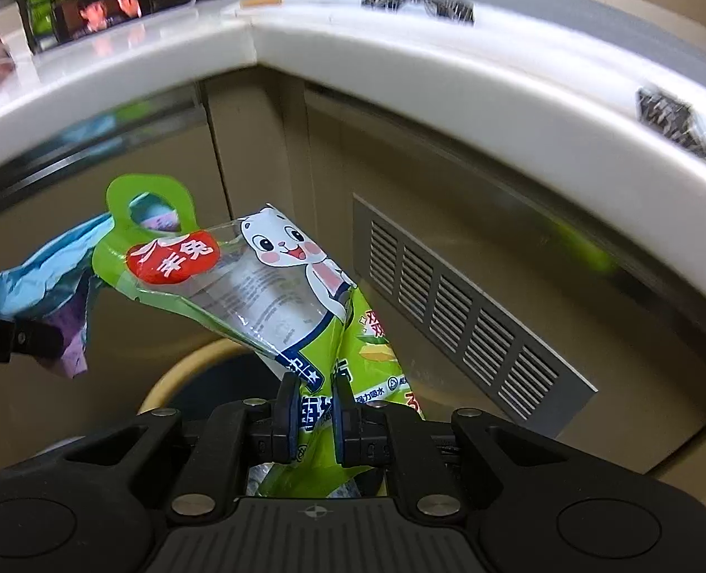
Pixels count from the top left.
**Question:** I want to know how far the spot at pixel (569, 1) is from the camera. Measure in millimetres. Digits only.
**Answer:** 312

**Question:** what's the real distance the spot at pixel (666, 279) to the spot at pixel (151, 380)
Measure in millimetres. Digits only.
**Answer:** 508

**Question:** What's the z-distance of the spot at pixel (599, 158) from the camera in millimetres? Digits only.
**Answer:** 132

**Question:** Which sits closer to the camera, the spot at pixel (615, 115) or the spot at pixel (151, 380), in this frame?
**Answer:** spot at pixel (615, 115)

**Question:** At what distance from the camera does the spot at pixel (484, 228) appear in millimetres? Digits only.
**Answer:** 231

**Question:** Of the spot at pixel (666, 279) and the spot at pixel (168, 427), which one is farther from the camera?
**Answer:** spot at pixel (666, 279)

